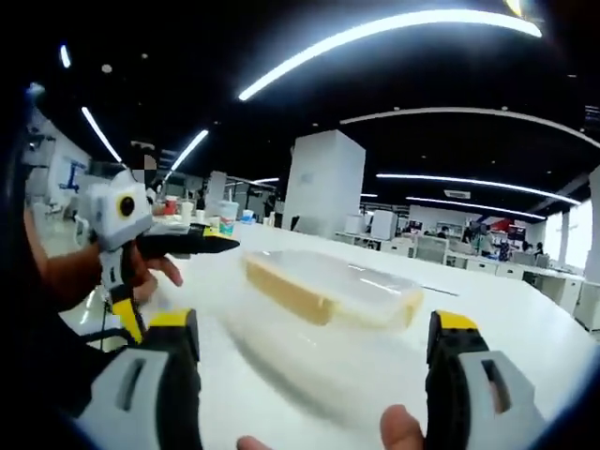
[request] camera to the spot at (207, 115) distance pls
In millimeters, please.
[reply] Approximately 3070 millimeters.
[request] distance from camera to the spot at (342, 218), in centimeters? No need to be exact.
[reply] It's 341 centimeters away.
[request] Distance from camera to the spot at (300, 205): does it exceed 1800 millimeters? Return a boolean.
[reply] true
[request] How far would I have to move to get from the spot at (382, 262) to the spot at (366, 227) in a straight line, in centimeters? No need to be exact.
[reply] 229 centimeters or so.
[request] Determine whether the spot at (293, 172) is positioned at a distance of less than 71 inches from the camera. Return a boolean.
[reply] false
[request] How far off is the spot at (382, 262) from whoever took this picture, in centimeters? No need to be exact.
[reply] Its depth is about 78 centimeters.
